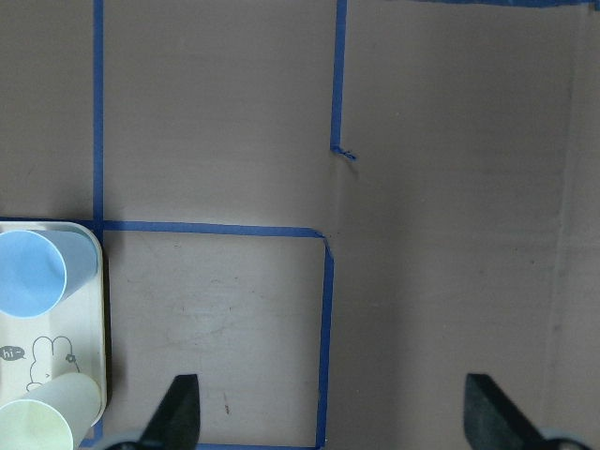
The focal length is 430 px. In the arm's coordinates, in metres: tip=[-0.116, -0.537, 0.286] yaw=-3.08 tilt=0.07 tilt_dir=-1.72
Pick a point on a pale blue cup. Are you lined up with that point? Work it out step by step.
Pale blue cup: pixel (47, 264)
Where the gripper would land: (312, 269)
Gap right in the picture: about -0.275 m
Gap up in the picture: about 0.011 m
Picture right, in the arm's axes = (cos(yaw), sin(yaw)) = (cos(-3.08), sin(-3.08)) = (-0.998, -0.062)
Picture up, in the arm's axes = (-sin(yaw), cos(yaw)) = (0.062, -0.998)
Move = gap right * picture right + gap up * picture up = -0.275 * (-0.998, -0.062) + 0.011 * (0.062, -0.998) = (0.275, 0.006) m
Goal = tip + move = (-0.116, -0.537) + (0.275, 0.006) = (0.159, -0.531) m
Length of the move = sqrt(0.275^2 + 0.006^2) = 0.275 m
Lined up (within 0.02 m)? 0.275 >= 0.02, so no
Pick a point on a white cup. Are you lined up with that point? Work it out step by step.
White cup: pixel (25, 424)
Where the gripper would land: (312, 269)
Gap right in the picture: about -0.290 m
Gap up in the picture: about -0.145 m
Picture right, in the arm's axes = (cos(yaw), sin(yaw)) = (cos(-3.08), sin(-3.08)) = (-0.998, -0.062)
Picture up, in the arm's axes = (-sin(yaw), cos(yaw)) = (0.062, -0.998)
Move = gap right * picture right + gap up * picture up = -0.290 * (-0.998, -0.062) + (-0.145) * (0.062, -0.998) = (0.280, 0.163) m
Goal = tip + move = (-0.116, -0.537) + (0.280, 0.163) = (0.164, -0.374) m
Length of the move = sqrt(0.280^2 + 0.163^2) = 0.324 m
Lined up (within 0.02 m)? 0.324 >= 0.02, so no
